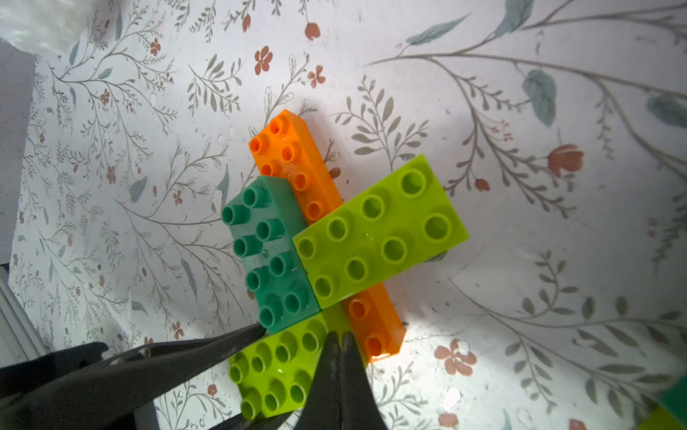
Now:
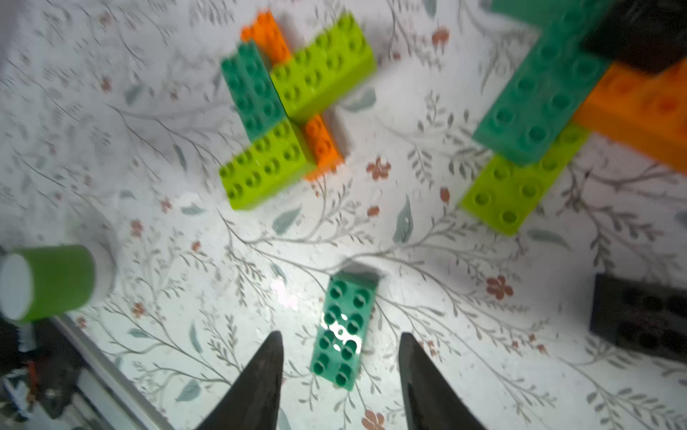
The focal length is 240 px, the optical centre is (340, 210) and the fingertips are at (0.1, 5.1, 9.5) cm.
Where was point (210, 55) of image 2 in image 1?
[214, 152]
